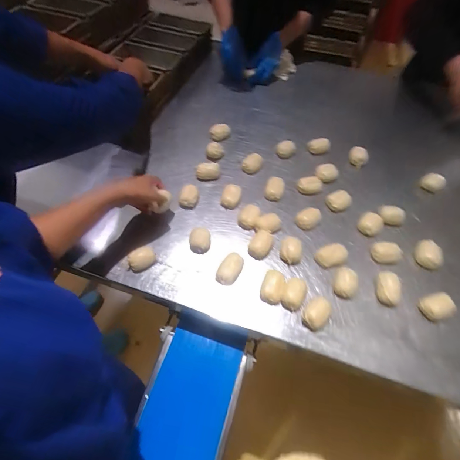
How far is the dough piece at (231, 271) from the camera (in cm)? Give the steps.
Edges: (238, 254), (221, 284)
Real span: about 7.0 cm
Span in the image = sqrt((238 - 221)^2 + (284 - 254)^2) = 34 px
Focal length: about 290 px
Depth = focal length * real span / span in the image = 290 * 7.0 / 34 = 59.7 cm
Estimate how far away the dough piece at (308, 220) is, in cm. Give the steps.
Edges: (294, 218), (321, 218)
Real span: about 6.0 cm
Span in the image = 321 - 294 = 27 px
Depth = focal length * real span / span in the image = 290 * 6.0 / 27 = 64.4 cm
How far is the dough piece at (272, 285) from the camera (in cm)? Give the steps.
Edges: (277, 270), (268, 303)
Real span: about 6.7 cm
Span in the image = sqrt((277 - 268)^2 + (303 - 270)^2) = 34 px
Depth = focal length * real span / span in the image = 290 * 6.7 / 34 = 57.1 cm
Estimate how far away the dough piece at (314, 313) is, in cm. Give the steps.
Edges: (316, 296), (316, 331)
Real span: about 6.6 cm
Span in the image = 331 - 296 = 35 px
Depth = focal length * real span / span in the image = 290 * 6.6 / 35 = 54.7 cm
